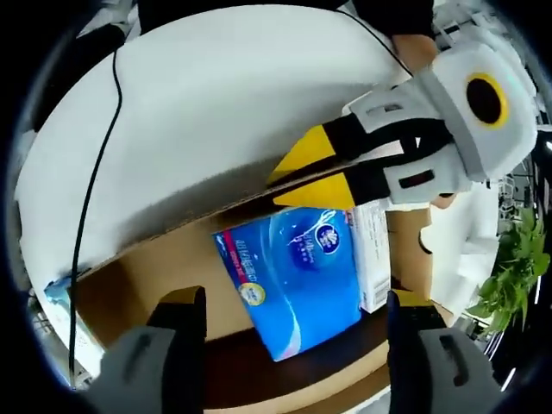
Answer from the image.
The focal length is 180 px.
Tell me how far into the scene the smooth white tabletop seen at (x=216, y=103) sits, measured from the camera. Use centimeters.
14.5 centimeters

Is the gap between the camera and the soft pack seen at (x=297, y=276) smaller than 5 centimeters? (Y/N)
N

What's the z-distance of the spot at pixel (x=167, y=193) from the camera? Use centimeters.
14.1 centimeters

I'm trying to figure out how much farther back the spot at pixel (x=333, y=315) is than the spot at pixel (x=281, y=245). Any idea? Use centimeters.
2.2 centimeters

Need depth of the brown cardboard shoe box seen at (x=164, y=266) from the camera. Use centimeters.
14.0 centimeters

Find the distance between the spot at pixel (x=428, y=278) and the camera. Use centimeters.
12.9 centimeters

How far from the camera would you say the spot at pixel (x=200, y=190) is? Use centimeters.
15.0 centimeters

